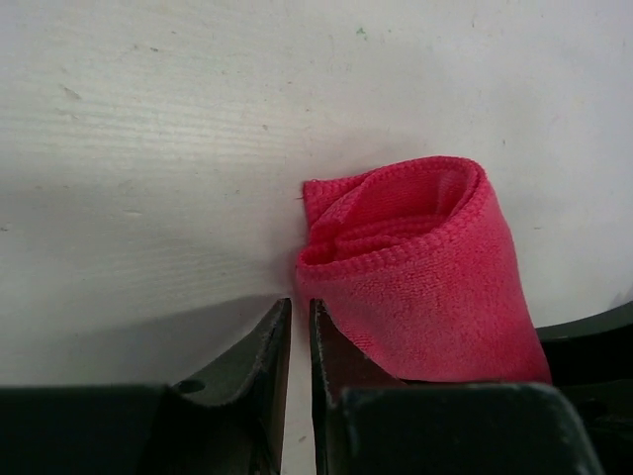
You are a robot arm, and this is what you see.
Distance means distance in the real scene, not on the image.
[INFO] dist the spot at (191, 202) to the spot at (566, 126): 0.299 metres
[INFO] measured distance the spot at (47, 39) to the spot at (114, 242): 0.060 metres
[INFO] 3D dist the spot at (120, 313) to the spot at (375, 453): 0.118 metres
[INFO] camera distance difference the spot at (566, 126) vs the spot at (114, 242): 0.178 metres
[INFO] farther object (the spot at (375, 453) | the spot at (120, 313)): the spot at (120, 313)
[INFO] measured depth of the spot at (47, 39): 0.106 metres
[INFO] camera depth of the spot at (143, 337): 0.131 metres
